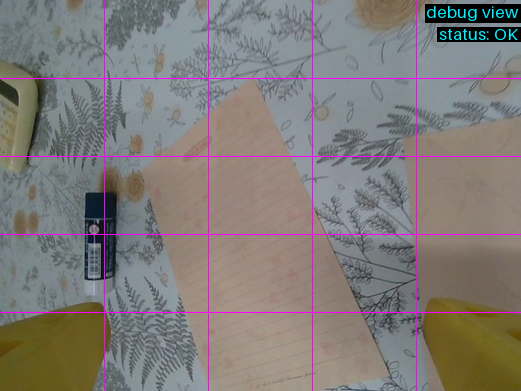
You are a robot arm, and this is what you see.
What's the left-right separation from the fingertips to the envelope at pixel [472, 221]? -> Right 0.103 metres
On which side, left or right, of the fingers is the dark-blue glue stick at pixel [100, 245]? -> Left
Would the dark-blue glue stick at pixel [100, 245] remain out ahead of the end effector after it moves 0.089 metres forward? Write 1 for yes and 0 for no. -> 1
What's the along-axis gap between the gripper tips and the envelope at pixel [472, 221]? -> 0.066 metres
